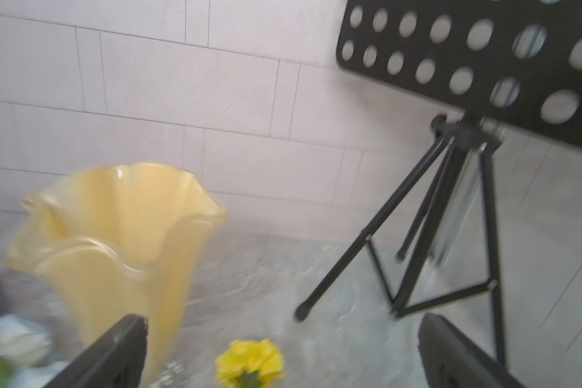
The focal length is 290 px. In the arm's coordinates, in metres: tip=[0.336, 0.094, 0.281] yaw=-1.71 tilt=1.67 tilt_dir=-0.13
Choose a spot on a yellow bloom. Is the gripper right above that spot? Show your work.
Yellow bloom: pixel (251, 368)
Spot straight below the gripper: below the image
Gap right in the image: about -0.011 m
Gap up in the image: about 0.156 m
Image right, in the arm's axes = (cos(yaw), sin(yaw)) = (cos(-1.71), sin(-1.71)) = (-0.139, -0.990)
Image up, in the arm's axes = (-sin(yaw), cos(yaw)) = (0.990, -0.139)
Move = gap right * image right + gap up * image up = -0.011 * (-0.139, -0.990) + 0.156 * (0.990, -0.139) = (0.156, -0.011) m
Goal = tip + move = (0.336, 0.094) + (0.156, -0.011) = (0.492, 0.083) m
Length of the move = sqrt(0.156^2 + (-0.011)^2) = 0.156 m
Lined up (within 0.02 m)? 0.156 >= 0.02, so no
